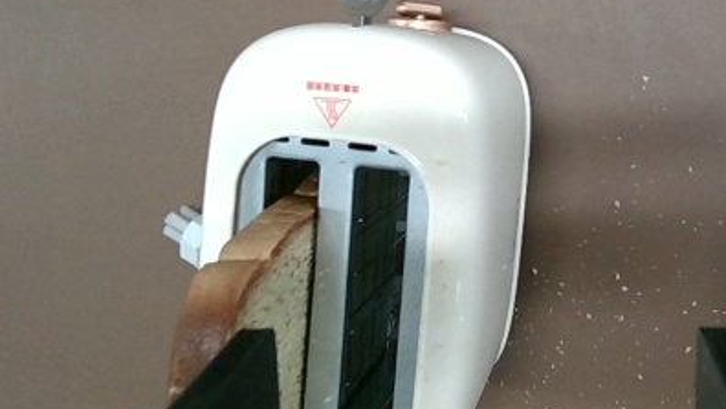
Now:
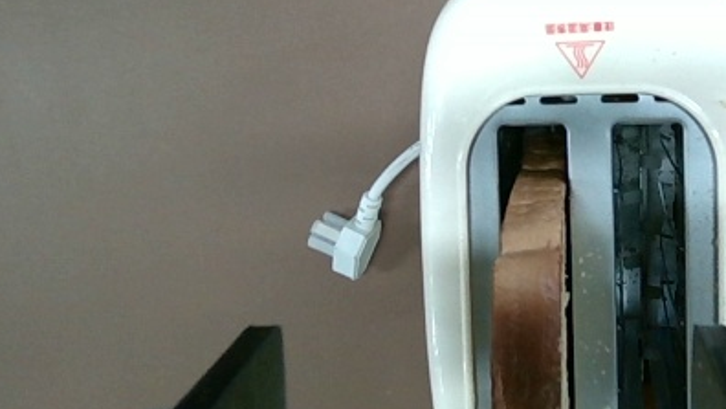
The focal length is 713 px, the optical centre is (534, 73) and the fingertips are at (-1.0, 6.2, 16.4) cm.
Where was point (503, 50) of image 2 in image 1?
[273, 97]
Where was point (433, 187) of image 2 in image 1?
[210, 199]
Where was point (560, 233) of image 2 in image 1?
[278, 250]
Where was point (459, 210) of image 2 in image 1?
[228, 220]
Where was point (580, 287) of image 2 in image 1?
[318, 294]
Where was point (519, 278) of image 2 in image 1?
[213, 280]
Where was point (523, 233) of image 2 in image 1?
[242, 246]
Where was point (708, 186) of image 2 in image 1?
[423, 226]
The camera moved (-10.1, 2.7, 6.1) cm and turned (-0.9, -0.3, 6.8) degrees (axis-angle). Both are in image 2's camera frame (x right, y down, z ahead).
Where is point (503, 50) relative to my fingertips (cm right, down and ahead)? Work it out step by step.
Same point in image 1: (273, 97)
Lens distortion: small
With the camera's turn undone = (273, 97) rotated by (0.9, 0.3, -6.8) degrees = (281, 116)
Parallax in x = 281 − 503 = -222 px
Pixels from centre = 281 − 534 = -253 px
Depth = (focal length × move right − pixels from centre × move ahead) / parallax = (713 × (-10.1) − (-253) × 6.1) / (-222) = (-7201.3 − (-1543.3)) / (-222) = -5658 / (-222) = 25.5 cm
Right of the camera = (x − centre x) × depth / focal length = (503 − 534) × 25.5 / 713 = -1.1 cm
Down from the camera = (y − centre y) × depth / focal length = (50 − 73) × 25.5 / 713 = -0.8 cm
From the fingertips = (right, down, depth) − fingertips = (-1.1, -0.8, 25.5) − (-1.0, 6.2, 16.4) = (-0.1, -7.0, 9.1) cm
If I closed now, would that point be between the fingertips? no
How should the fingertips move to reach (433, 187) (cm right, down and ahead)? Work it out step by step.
Same point in image 1: (210, 199)
Lens distortion: small
With the camera's turn undone = (210, 199) rotated by (0.9, 0.3, -6.8) degrees = (232, 224)
Parallax in x = 232 − 433 = -201 px
Pixels from centre = 232 − 534 = -302 px
Depth = (focal length × move right − pixels from centre × move ahead) / parallax = (713 × (-10.1) − (-302) × 6.1) / (-201) = (-7201.3 − (-1842.2)) / (-201) = -5359.1 / (-201) = 26.7 cm
Right of the camera = (x − centre x) × depth / focal length = (433 − 534) × 26.7 / 713 = -3.8 cm
Down from the camera = (y − centre y) × depth / focal length = (187 − 73) × 26.7 / 713 = 4.3 cm
From the fingertips = (right, down, depth) − fingertips = (-3.8, 4.3, 26.7) − (-1.0, 6.2, 16.4) = (-2.8, -1.9, 10.3) cm
If I closed now, would that point be between the fingertips? no
